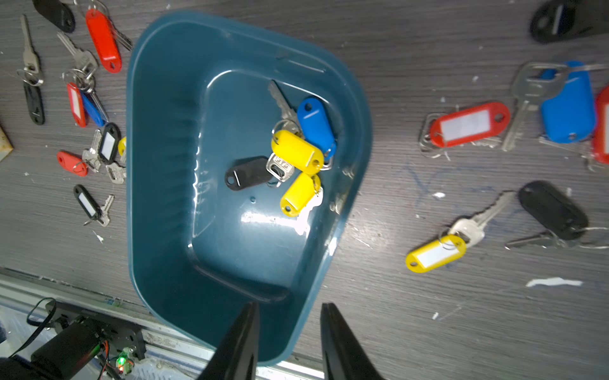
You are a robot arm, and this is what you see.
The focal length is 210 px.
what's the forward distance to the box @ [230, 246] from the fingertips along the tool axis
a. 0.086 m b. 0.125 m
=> b
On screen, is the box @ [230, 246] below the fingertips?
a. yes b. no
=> b
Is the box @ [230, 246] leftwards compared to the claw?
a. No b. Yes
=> b
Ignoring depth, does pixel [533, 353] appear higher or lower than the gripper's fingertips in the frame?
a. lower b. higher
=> a
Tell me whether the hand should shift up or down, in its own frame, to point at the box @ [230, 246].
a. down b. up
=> a
